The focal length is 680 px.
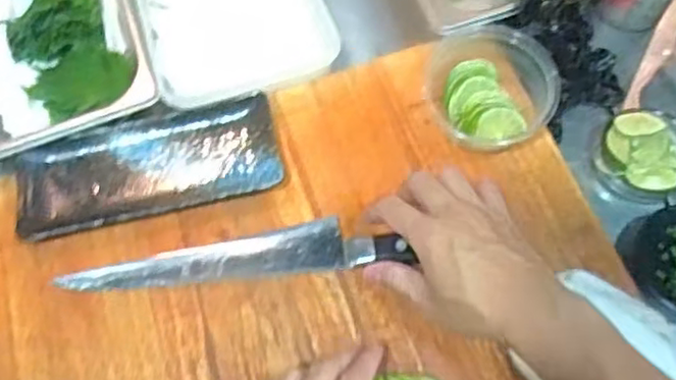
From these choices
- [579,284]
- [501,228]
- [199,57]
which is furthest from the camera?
[199,57]

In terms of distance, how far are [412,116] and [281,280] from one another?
177 mm

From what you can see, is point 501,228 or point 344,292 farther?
point 344,292

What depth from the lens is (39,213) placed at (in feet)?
1.746

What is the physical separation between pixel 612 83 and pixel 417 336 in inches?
11.89

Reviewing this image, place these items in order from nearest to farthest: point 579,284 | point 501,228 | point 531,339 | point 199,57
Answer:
point 531,339
point 501,228
point 579,284
point 199,57

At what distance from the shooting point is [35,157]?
0.542 metres

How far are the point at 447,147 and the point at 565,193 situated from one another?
0.326 ft

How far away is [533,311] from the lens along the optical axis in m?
0.421

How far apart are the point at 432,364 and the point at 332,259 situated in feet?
0.347

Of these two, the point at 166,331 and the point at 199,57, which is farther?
the point at 199,57

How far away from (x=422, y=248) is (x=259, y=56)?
0.244 metres

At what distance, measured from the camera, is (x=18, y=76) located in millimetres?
620

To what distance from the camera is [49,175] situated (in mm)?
542

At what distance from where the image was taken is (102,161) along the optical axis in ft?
1.824

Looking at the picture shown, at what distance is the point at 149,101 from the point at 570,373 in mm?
379

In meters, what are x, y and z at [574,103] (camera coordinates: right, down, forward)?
(0.212, -0.079, 0.618)

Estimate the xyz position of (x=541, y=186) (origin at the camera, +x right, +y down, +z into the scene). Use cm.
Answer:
(16.4, -0.4, 55.9)

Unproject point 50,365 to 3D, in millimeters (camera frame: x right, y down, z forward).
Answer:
(-217, 131, 516)

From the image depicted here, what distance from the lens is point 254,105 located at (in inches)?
22.29

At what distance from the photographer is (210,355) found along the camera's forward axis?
519 millimetres

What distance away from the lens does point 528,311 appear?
422 millimetres
